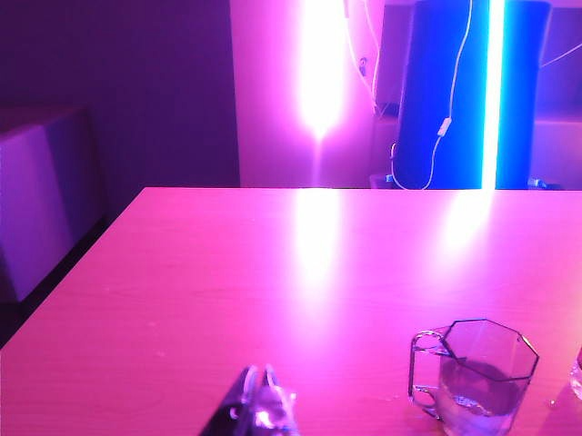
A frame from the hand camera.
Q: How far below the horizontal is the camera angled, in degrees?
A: 26 deg
